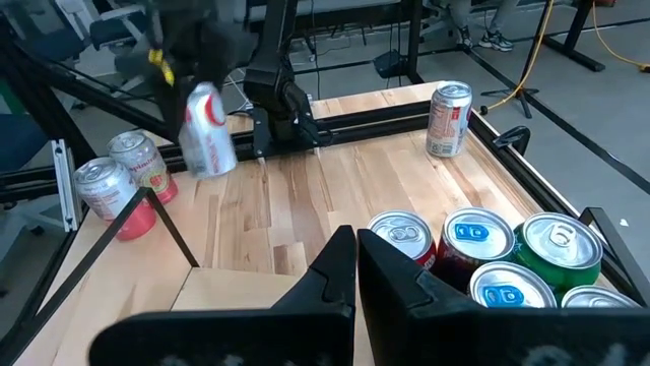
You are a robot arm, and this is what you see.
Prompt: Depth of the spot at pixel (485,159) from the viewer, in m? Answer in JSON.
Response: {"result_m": 0.591}

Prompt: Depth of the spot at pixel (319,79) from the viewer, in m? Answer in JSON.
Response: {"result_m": 2.862}

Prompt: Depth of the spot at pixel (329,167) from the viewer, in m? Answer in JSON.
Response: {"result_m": 0.609}

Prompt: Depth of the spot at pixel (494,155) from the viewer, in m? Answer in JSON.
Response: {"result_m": 0.596}

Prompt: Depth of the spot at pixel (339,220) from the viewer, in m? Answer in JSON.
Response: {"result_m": 0.512}

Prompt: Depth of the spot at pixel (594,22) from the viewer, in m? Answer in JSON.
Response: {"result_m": 3.292}

